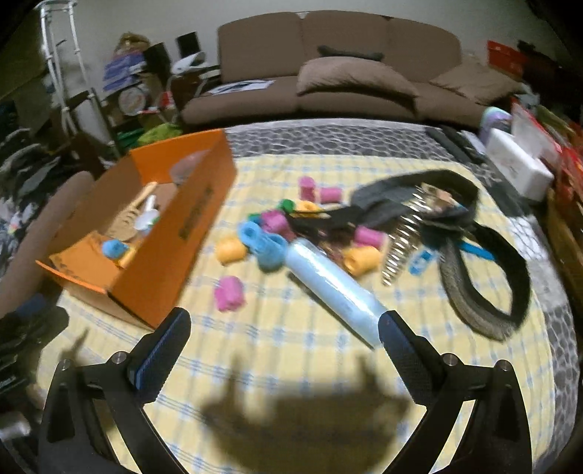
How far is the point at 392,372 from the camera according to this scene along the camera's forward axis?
0.532 ft

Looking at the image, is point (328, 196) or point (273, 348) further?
point (328, 196)

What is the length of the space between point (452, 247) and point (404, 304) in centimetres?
8.4

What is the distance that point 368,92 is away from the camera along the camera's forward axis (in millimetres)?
811

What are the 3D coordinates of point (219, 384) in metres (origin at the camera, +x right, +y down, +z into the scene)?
(-0.063, 0.132, 0.167)

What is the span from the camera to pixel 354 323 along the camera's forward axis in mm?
180

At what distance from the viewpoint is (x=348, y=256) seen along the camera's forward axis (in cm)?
22.3

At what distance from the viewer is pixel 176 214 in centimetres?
21.7

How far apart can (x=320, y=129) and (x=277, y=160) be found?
0.176 metres

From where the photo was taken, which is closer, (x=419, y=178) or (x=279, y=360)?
(x=279, y=360)

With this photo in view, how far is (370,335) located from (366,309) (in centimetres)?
2.5

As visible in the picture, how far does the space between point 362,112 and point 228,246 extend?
3.019 feet

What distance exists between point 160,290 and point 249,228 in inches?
4.65

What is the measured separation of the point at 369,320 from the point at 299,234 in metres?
0.116

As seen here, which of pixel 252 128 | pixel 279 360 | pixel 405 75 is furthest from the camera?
pixel 405 75

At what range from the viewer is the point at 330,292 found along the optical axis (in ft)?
0.612

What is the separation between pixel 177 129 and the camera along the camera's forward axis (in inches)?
44.51

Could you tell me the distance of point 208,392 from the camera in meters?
0.161

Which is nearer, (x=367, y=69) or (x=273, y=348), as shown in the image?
(x=273, y=348)

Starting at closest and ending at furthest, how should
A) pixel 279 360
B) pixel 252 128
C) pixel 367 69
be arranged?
pixel 279 360, pixel 252 128, pixel 367 69

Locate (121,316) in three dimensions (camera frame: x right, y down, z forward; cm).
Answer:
(-19.5, 9.1, 19.7)

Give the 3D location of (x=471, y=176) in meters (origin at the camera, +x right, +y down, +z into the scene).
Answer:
(0.363, -0.125, 0.344)

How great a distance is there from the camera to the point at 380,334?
0.104 m
